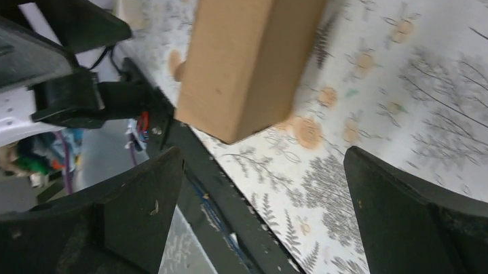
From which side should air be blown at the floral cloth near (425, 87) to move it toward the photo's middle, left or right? Right.
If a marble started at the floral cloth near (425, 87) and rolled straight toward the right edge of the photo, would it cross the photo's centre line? No.
